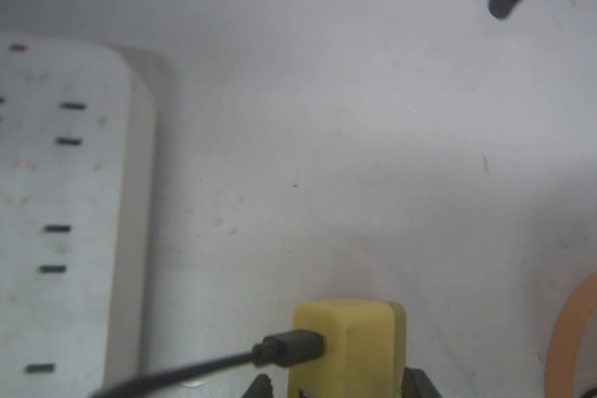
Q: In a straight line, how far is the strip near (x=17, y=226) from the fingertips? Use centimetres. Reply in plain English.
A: The straight-line distance between the gripper tips and the strip near (x=17, y=226) is 11.3 cm.
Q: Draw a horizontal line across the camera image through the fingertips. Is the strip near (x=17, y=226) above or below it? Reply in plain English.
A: The strip near (x=17, y=226) appears above the fingertips in the camera image.
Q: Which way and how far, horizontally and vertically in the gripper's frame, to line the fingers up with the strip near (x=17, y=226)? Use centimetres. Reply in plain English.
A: In the gripper's frame, pointing the fingers straight at the strip near (x=17, y=226) calls for a shift of 10.2 cm to the left and 4.6 cm up.
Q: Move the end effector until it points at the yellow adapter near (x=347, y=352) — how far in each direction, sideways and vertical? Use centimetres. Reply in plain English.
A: To point right at the yellow adapter near (x=347, y=352), I need to shift 0.9 cm to the right and 0.9 cm up.
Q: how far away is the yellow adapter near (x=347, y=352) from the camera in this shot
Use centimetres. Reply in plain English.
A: The distance between the camera and the yellow adapter near (x=347, y=352) comes out to 9.4 cm.
